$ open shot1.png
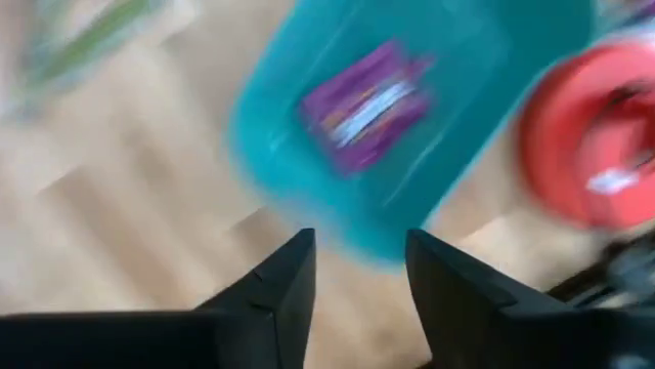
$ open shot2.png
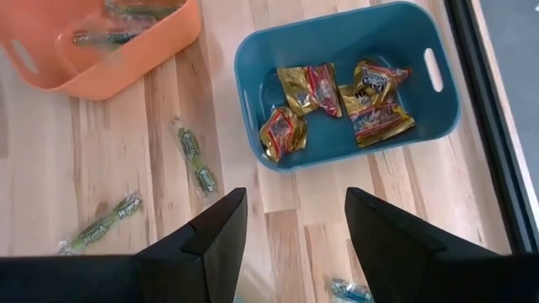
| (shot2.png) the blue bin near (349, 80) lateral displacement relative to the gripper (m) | right 0.083 |
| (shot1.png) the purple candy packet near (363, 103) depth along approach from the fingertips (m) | 0.163 |
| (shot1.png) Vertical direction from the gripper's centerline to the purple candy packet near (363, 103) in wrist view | up |
